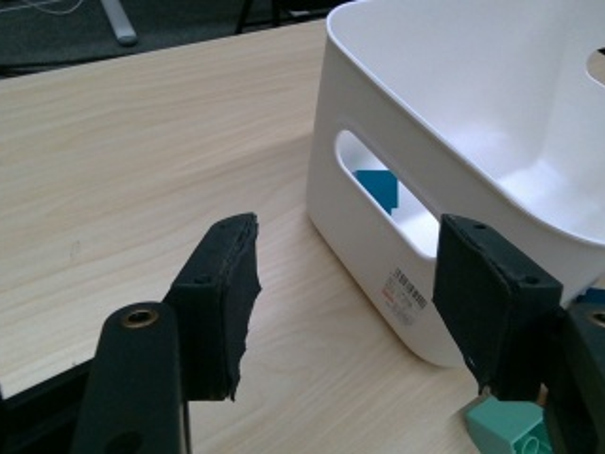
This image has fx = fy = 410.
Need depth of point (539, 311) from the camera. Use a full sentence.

The distance between the lens and point (539, 311) is 6.1 centimetres.

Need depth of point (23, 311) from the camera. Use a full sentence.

The distance between the lens and point (23, 311) is 25.0 centimetres.

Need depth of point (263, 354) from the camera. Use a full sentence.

The distance between the lens and point (263, 354) is 24.9 centimetres.

